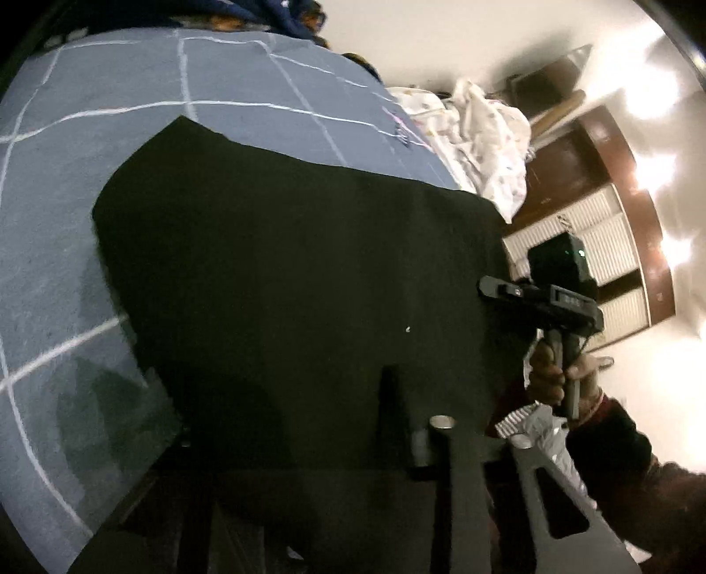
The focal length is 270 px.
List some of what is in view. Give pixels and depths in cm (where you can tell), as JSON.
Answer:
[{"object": "white patterned cloth", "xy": [485, 132], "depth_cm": 73.8}, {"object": "blue-grey bedcover", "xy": [53, 230]}]

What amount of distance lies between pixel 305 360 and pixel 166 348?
0.187ft

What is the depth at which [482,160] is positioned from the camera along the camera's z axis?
2.552ft

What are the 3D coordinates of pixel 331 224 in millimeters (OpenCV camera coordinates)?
(-12, -39, 140)

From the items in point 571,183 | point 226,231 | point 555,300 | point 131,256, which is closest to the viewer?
point 131,256

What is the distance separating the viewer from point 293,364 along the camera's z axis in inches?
4.24

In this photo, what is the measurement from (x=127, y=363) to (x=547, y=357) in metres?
0.34

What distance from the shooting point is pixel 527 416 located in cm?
73.0

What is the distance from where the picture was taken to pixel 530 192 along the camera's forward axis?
330.4 cm

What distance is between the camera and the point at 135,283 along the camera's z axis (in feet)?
0.24

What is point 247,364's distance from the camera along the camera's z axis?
0.313 feet

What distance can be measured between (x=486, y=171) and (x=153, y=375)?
98.4 cm

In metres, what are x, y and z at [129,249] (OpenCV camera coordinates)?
(-0.081, -0.018, 0.073)

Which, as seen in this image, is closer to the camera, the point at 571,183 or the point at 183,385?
the point at 183,385

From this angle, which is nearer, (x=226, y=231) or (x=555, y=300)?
(x=226, y=231)

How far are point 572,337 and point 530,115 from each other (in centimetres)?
174.9

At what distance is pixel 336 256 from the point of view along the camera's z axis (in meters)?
0.14

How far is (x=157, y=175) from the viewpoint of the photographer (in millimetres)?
82
